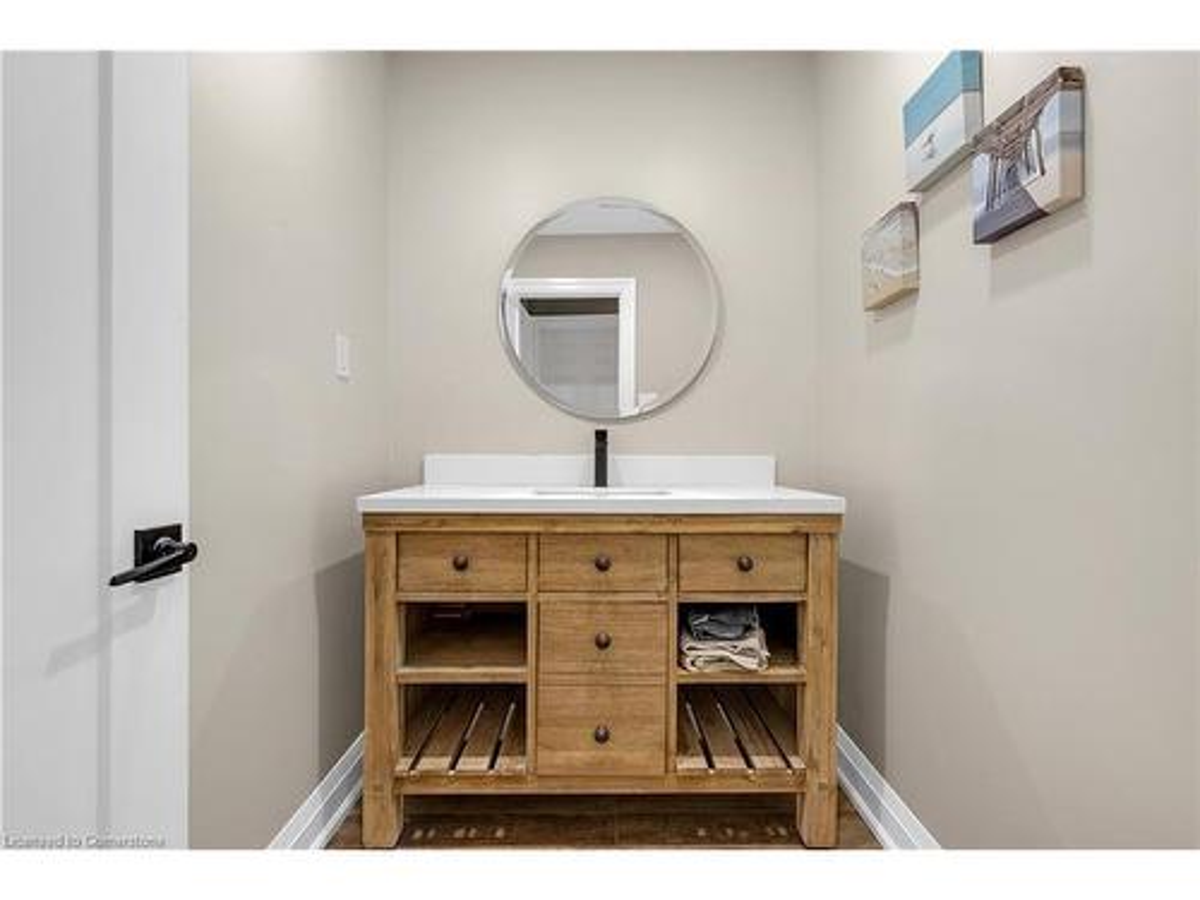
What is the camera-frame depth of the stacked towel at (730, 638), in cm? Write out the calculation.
Edges: (678, 637), (766, 637)
Real size parallel to the image plane ≈ 21.6 cm
Size in pixels = 766 - 678 = 88 px
Focal length ≈ 590 px
Distance = focal length * real size / size in pixels = 590 * 21.6 / 88 = 144.8 cm
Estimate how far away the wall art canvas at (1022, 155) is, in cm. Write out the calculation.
Edges: (1081, 68), (975, 244)
Real size parallel to the image plane ≈ 33.9 cm
Size in pixels = sqrt((1081 - 975)^2 + (244 - 68)^2) = 205 px
Distance = focal length * real size / size in pixels = 590 * 33.9 / 205 = 97.6 cm
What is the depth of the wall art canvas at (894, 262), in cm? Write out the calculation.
Edges: (892, 206), (892, 304)
Real size parallel to the image plane ≈ 24.4 cm
Size in pixels = 304 - 206 = 98 px
Distance = focal length * real size / size in pixels = 590 * 24.4 / 98 = 146.9 cm
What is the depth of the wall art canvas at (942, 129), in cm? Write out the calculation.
Edges: (978, 51), (911, 191)
Real size parallel to the image plane ≈ 32.3 cm
Size in pixels = sqrt((978 - 911)^2 + (191 - 51)^2) = 155 px
Distance = focal length * real size / size in pixels = 590 * 32.3 / 155 = 122.9 cm
